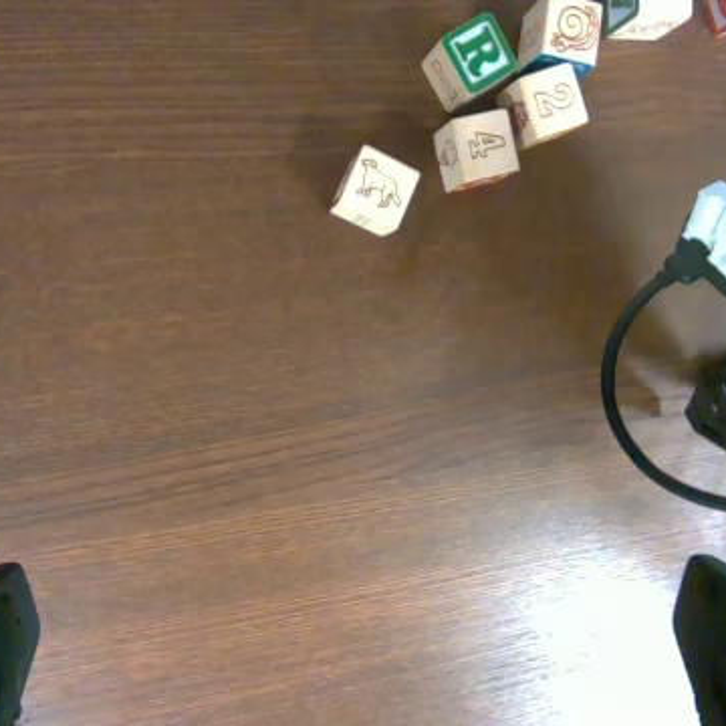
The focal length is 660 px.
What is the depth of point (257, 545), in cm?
33.3
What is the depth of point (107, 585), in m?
0.32
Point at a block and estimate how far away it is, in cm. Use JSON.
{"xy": [468, 63], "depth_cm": 30.8}
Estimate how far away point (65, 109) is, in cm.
30.2
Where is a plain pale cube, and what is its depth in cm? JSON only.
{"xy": [380, 182], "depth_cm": 30.3}
